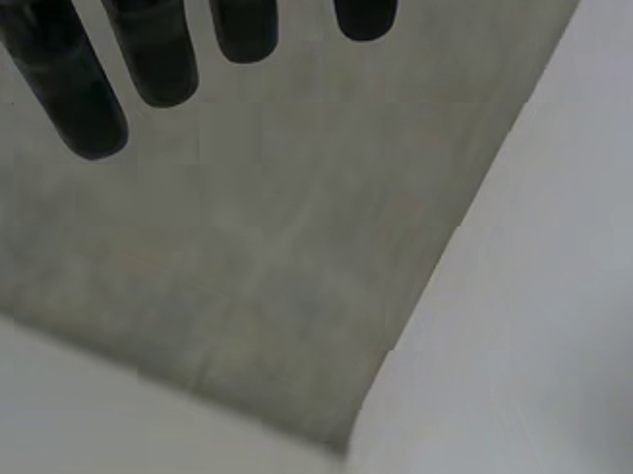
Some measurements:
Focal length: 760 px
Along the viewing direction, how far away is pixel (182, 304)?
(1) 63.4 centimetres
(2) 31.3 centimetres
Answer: 1
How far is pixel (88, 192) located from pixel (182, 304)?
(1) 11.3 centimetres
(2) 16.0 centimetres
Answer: 1
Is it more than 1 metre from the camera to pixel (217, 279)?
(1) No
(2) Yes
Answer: 1
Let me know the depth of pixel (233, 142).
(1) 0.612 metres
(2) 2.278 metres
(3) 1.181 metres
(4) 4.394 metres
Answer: 1
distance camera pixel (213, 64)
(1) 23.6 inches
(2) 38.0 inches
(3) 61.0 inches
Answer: 1
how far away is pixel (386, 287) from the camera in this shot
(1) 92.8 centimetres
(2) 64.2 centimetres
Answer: 2
